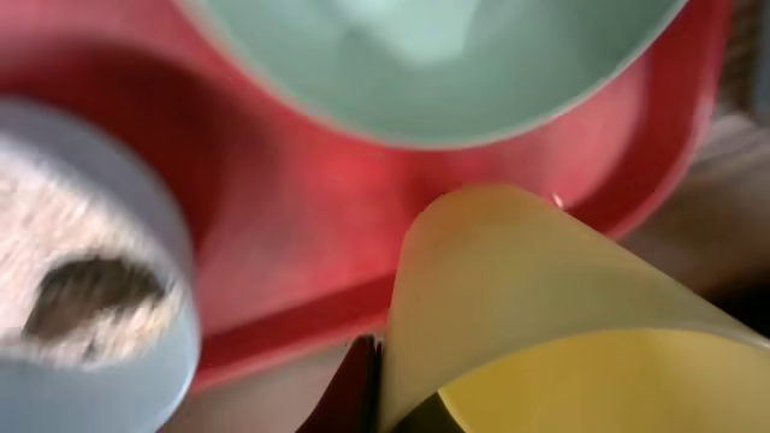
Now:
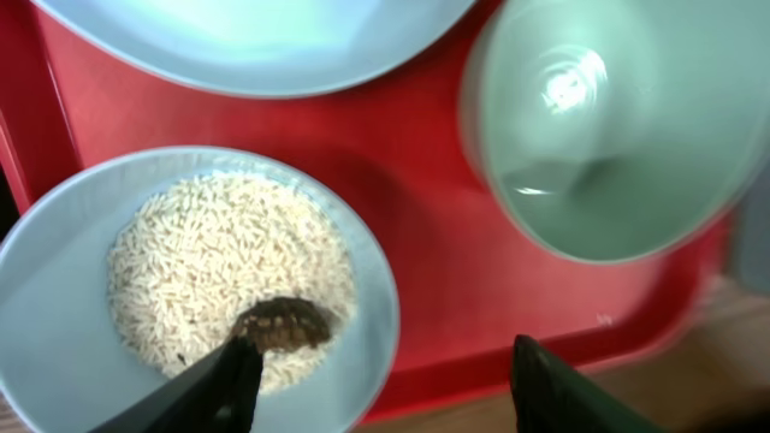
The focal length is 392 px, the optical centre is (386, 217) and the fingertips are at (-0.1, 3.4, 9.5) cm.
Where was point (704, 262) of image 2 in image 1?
[705, 100]
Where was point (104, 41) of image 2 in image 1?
out of view
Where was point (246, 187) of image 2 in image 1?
out of view
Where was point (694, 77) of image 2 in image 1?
out of view
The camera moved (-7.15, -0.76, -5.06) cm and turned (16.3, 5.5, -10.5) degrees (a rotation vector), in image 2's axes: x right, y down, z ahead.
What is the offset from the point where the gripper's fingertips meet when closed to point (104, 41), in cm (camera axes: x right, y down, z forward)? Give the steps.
Match in image 1: out of view, so can't triangulate
Estimated depth ~ 12.4 cm
Right of the camera ~ -9.1 cm
Down from the camera ~ -5.7 cm
Offset = (right, down, depth) - fingertips = (-9.1, -5.7, 12.4) - (-0.1, 3.4, 9.5) = (-9.0, -9.1, 2.9) cm
Is that point where the fingertips would close? no
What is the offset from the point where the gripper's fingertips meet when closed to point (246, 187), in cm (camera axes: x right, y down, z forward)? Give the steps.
Match in image 1: out of view, so can't triangulate
Estimated depth ~ 15.0 cm
Right of the camera = (x - centre x) * depth / focal length = (246 - 386) * 15.0 / 392 = -5.4 cm
Down from the camera = (y - centre y) * depth / focal length = (187 - 217) * 15.0 / 392 = -1.1 cm
Offset = (right, down, depth) - fingertips = (-5.4, -1.1, 15.0) - (-0.1, 3.4, 9.5) = (-5.3, -4.5, 5.5) cm
Is that point where the fingertips would close? no
